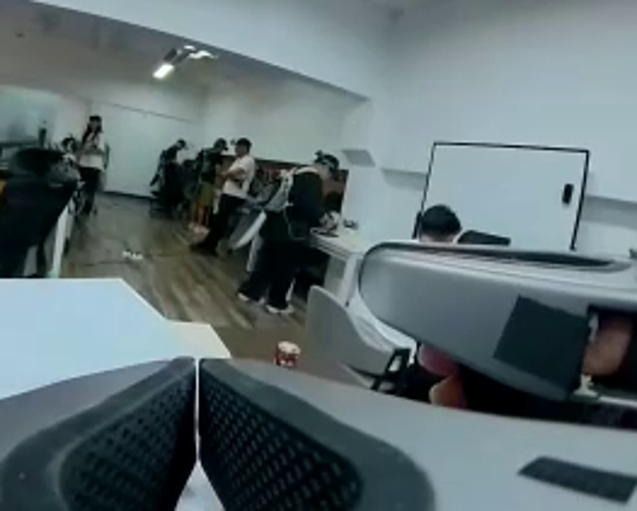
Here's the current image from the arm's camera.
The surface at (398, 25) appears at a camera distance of 3.32 meters.
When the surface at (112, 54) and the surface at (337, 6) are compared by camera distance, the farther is the surface at (112, 54).
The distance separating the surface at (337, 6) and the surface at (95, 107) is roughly 3.15 meters.
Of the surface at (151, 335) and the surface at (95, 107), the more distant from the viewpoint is the surface at (95, 107).
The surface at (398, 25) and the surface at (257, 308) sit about 3.06 meters from each other.
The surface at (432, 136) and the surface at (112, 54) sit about 3.86 meters from each other.
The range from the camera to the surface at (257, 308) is 3.27 meters.
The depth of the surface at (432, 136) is 3.09 meters.
